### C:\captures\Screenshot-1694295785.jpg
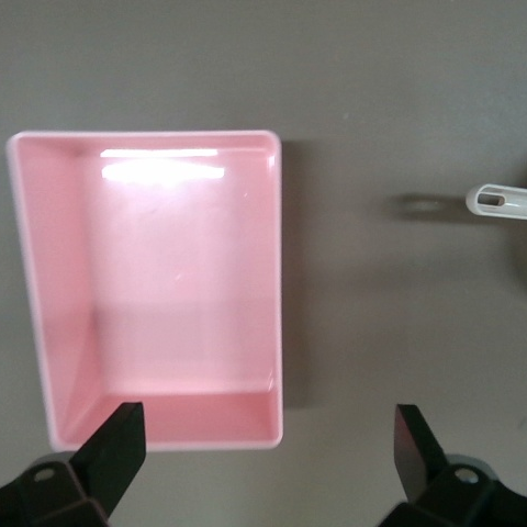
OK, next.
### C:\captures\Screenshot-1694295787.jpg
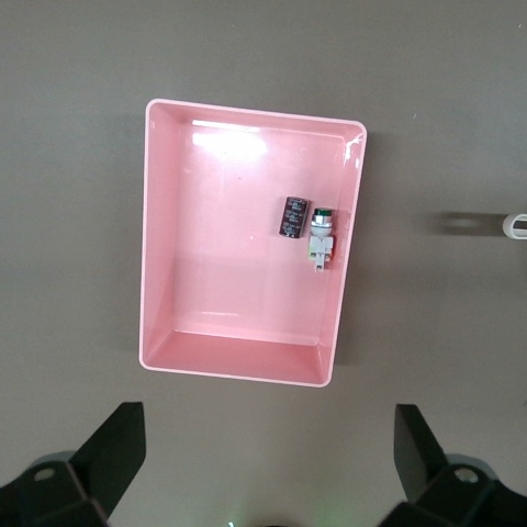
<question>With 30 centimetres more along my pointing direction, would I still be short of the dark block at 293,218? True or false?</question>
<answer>true</answer>
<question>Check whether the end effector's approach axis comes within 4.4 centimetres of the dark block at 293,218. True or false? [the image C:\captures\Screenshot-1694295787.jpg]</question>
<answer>false</answer>
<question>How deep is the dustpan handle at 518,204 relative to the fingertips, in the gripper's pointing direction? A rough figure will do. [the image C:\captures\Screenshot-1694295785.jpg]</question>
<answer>approximately 28 centimetres</answer>
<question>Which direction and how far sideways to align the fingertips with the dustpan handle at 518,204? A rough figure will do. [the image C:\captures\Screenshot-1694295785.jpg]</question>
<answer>24 centimetres right</answer>
